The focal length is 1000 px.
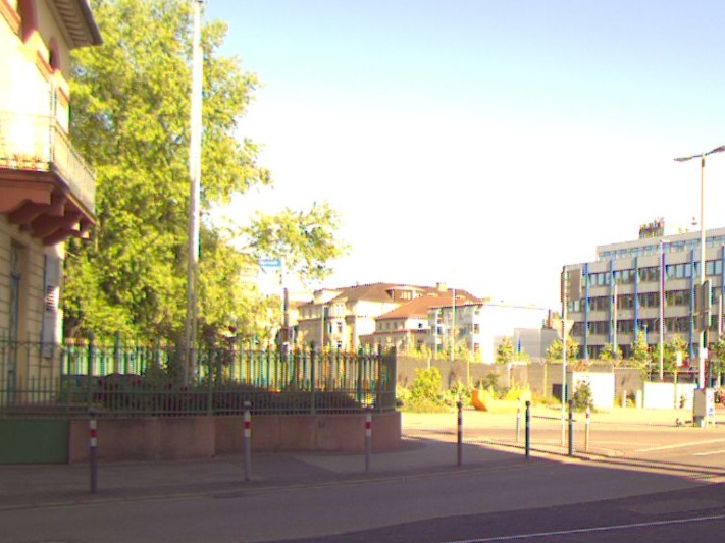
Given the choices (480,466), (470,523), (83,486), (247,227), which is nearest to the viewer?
(470,523)

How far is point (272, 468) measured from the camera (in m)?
14.3

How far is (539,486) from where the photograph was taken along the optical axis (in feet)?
40.0

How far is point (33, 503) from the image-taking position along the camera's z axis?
37.1 feet

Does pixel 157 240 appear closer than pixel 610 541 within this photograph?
No

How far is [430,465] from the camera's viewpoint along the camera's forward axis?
15169 millimetres

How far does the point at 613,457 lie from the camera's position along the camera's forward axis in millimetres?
16325

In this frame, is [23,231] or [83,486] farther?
[23,231]

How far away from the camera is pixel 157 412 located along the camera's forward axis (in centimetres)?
1607

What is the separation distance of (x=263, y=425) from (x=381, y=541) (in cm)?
940

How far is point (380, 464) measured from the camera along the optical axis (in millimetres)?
15111

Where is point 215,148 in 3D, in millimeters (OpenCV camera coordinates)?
(-7296, -5956, 54287)

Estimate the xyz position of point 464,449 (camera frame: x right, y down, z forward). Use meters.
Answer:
(1.79, 3.00, 17.38)

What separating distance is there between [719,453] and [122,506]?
35.0 ft

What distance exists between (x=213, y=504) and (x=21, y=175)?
8.76 meters

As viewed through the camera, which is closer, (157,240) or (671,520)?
(671,520)

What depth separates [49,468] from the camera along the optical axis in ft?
45.7

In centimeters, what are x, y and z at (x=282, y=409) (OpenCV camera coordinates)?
(-131, 228, 1745)

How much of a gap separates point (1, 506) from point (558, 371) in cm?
4753

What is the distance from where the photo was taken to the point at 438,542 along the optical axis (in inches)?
313

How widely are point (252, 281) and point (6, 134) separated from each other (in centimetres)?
4310

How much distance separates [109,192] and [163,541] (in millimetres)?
48555

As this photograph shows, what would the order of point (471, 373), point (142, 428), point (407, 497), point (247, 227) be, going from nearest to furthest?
point (407, 497), point (142, 428), point (471, 373), point (247, 227)
